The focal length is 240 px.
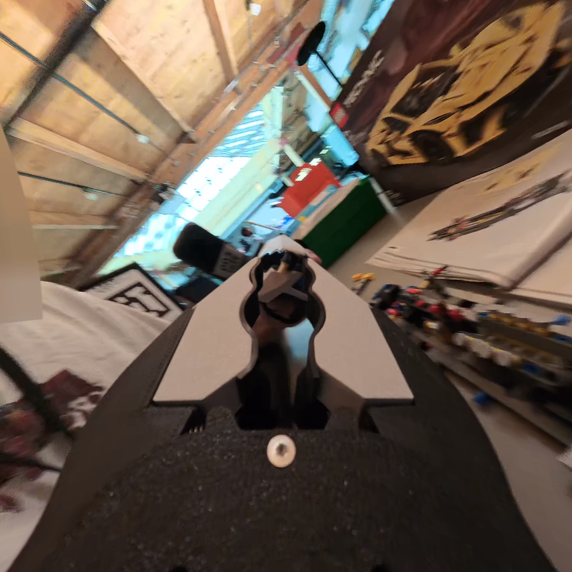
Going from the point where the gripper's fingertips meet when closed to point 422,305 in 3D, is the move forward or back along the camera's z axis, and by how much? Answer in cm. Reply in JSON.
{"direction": "forward", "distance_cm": 4.6}

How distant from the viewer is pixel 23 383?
23.9cm

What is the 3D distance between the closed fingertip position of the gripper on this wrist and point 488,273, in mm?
173

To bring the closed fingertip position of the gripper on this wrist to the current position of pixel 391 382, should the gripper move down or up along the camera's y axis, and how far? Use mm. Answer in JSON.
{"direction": "down", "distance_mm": 42}

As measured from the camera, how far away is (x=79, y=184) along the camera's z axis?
376.2 centimetres

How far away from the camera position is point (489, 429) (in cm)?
13.5

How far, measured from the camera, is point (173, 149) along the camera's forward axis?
4.787 metres

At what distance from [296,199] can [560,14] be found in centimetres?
129.3

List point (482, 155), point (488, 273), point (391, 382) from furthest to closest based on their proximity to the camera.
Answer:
point (482, 155)
point (488, 273)
point (391, 382)

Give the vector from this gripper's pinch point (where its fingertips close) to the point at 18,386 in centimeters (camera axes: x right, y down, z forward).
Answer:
(-26.2, 11.4, 8.4)

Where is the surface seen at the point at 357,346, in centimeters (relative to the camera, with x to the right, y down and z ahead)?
(2.3, 2.0, 7.8)

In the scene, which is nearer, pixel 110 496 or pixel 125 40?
pixel 110 496

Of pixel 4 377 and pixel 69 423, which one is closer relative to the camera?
pixel 4 377

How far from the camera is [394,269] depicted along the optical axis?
0.347 meters

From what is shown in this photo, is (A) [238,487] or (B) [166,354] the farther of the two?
(B) [166,354]

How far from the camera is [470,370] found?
6.27 inches

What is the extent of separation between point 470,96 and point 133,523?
1.562 ft

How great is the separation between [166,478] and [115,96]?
14.715 feet

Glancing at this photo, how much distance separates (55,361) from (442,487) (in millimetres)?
396

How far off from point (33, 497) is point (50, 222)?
483.0cm

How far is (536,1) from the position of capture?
0.225m

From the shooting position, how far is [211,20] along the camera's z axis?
3174 millimetres

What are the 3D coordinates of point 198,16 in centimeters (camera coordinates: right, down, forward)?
(-112.1, -344.2, 306.5)

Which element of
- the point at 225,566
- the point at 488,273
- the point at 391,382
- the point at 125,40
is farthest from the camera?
the point at 125,40

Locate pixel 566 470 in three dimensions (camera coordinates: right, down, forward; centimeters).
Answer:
(12.3, 8.1, 10.5)

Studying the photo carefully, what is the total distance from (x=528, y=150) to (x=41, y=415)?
25.00 inches

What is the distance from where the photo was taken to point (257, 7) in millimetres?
3445
